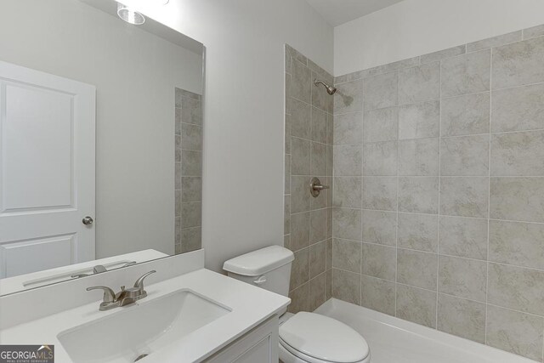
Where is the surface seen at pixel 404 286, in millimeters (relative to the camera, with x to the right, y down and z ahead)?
(991, 791, 2002)

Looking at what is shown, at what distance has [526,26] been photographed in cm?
158

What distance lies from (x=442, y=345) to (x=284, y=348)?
1294 millimetres

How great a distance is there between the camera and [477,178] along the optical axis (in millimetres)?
1716

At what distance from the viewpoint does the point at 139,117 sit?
43.0 inches

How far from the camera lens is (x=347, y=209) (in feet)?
7.43

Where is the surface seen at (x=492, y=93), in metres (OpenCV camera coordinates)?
(1.38, -0.55, 1.67)

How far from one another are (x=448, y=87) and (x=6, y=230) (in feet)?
7.73

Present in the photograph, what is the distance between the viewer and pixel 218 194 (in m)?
1.38

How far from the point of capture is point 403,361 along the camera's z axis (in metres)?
1.73

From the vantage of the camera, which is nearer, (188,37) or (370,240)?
(188,37)

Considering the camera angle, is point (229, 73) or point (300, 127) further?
point (300, 127)

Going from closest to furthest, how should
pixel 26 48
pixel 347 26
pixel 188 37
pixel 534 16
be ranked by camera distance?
pixel 26 48 < pixel 188 37 < pixel 534 16 < pixel 347 26

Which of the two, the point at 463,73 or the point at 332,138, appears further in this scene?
the point at 332,138

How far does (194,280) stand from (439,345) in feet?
5.84

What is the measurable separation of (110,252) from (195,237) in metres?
0.36

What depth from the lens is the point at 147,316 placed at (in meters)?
0.94

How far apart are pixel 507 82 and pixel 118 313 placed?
2.32m

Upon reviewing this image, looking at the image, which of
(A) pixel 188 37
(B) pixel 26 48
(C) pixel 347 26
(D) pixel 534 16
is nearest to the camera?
(B) pixel 26 48

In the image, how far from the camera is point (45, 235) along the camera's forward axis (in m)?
0.85

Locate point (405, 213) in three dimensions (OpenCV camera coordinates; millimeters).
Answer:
(997, 241, 1988)

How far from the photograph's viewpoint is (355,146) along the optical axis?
2217 mm

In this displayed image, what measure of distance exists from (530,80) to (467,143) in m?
0.45
